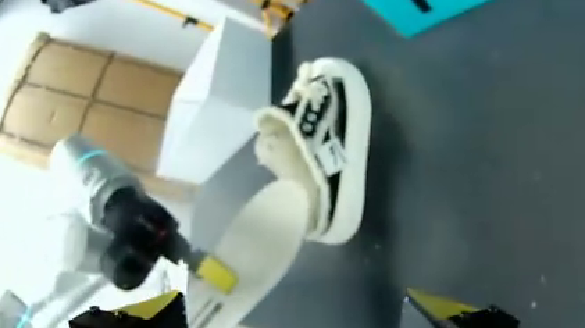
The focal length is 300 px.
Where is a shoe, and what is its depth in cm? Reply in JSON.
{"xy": [324, 117], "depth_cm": 33.4}
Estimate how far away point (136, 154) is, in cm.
140.5
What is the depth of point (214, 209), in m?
0.708
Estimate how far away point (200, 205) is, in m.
0.800
